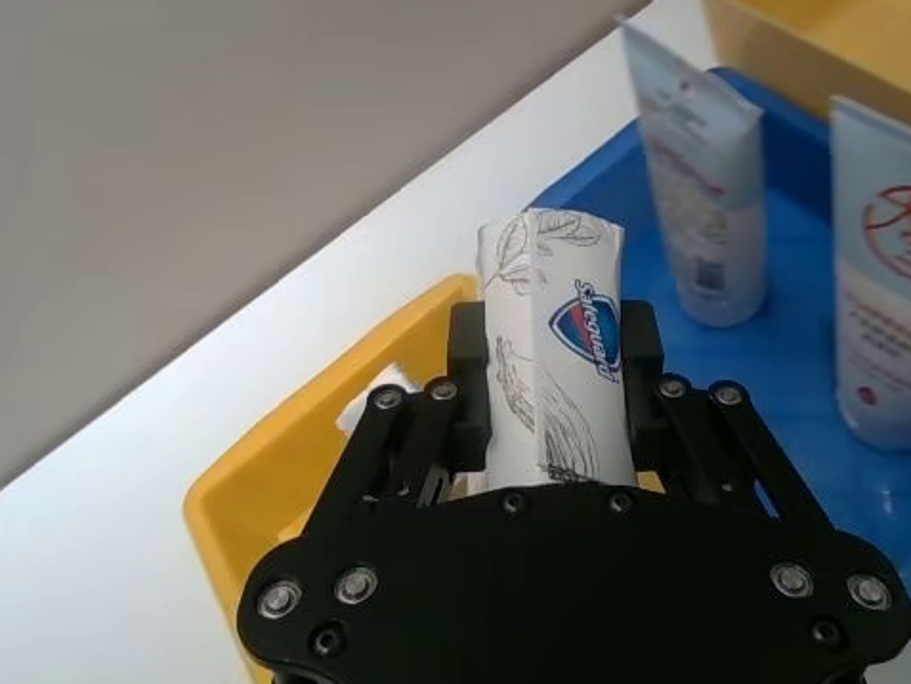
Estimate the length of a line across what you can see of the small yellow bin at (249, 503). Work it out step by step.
Real span ≈ 16.8 cm
Opposite edges: (204, 565), (439, 283)
Span in pixels = √((439 - 204)² + (565 - 283)²) = 367 px
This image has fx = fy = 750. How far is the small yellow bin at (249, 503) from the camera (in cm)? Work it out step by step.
Depth = focal length × real span / span in pixels = 750 × 16.8 / 367 = 34.3 cm
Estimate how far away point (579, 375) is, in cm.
15.3
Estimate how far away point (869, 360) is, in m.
0.297
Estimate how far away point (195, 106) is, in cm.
40.2
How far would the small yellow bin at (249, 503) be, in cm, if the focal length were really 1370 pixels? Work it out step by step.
Depth = focal length × real span / span in pixels = 1370 × 16.8 / 367 = 62.7 cm
